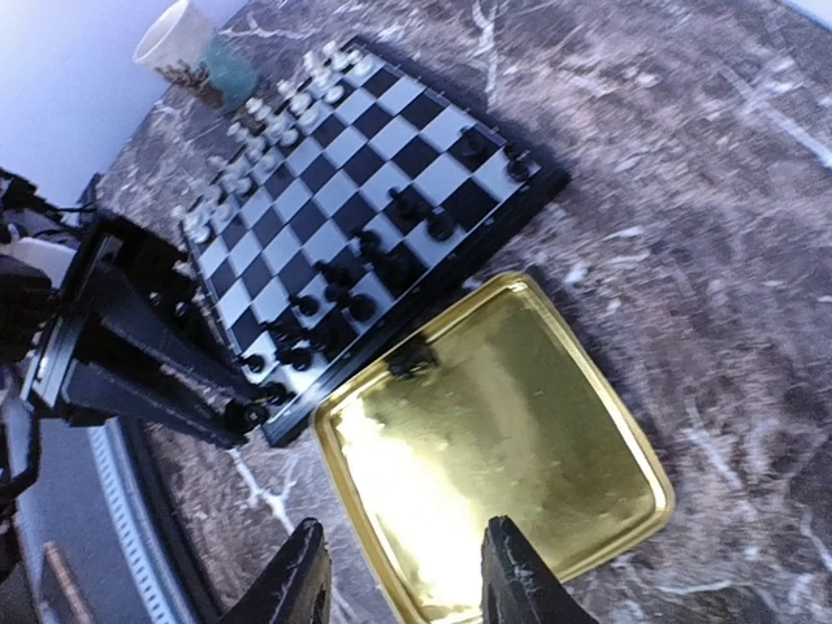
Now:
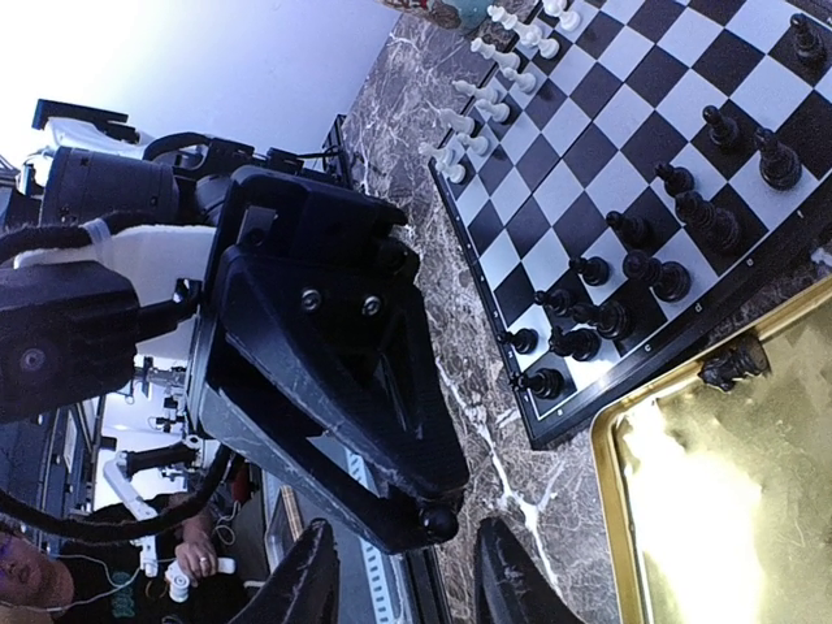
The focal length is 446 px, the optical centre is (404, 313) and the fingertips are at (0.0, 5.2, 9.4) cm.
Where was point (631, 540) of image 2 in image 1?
[359, 504]
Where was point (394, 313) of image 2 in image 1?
[191, 318]
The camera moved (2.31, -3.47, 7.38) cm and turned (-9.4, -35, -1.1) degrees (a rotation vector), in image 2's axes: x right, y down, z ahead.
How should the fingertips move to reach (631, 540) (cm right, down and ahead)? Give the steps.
Same point in image 1: (359, 504)
Lens distortion: too large to triangulate
Depth by eye ≈ 18.6 cm
Right of the camera ≈ 11.5 cm
Down from the camera ≈ 11.5 cm
From the fingertips = (right, down, depth) − fingertips = (11.5, 11.5, 18.6) − (0.0, 5.2, 9.4) = (11.5, 6.3, 9.2) cm
If I closed now, would that point be between the fingertips? no
